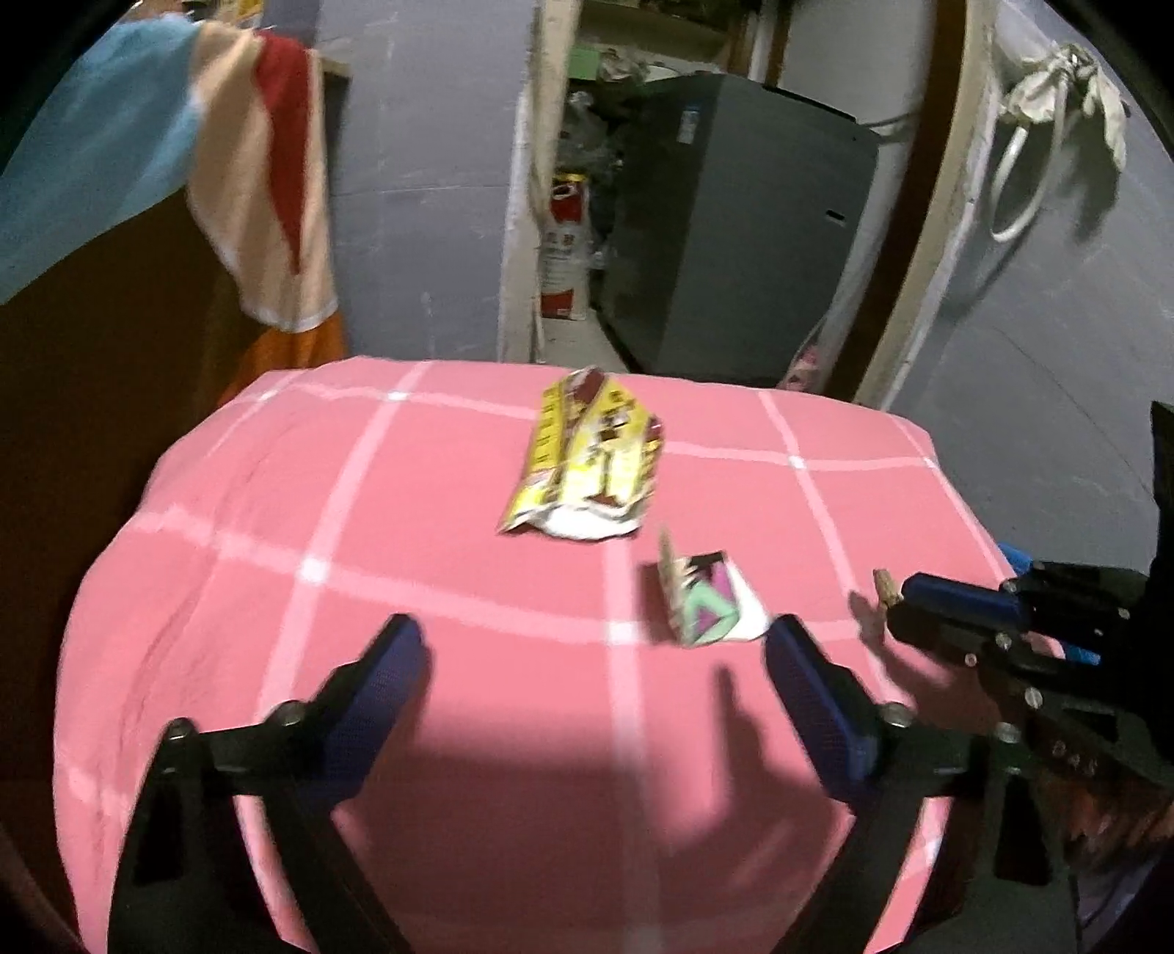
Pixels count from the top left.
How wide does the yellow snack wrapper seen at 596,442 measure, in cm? Around 5.2 cm, I'd say.
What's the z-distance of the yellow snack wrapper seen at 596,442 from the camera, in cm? 18.3 cm from the camera.
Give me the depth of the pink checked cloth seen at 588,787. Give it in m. 0.107 m.
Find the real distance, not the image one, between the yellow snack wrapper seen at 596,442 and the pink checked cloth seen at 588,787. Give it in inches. I'd say 5.0 in.
